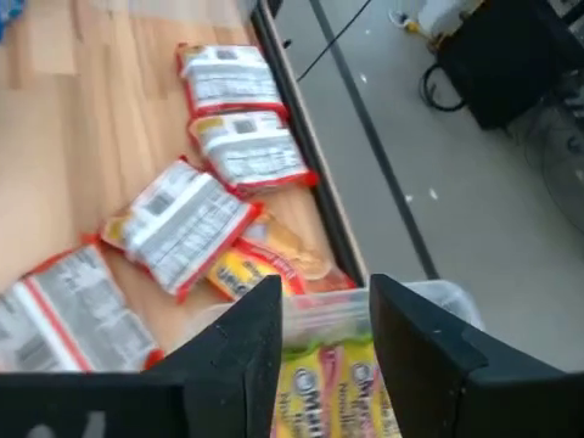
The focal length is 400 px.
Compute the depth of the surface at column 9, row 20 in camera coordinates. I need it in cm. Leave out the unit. 44.0
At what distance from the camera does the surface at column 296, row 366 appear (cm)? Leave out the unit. 32.2
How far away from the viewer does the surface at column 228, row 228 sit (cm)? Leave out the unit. 40.1
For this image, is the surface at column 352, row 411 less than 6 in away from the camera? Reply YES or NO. NO.
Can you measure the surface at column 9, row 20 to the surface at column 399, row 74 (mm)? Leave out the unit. 2138
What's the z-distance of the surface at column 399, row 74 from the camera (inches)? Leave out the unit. 89.2
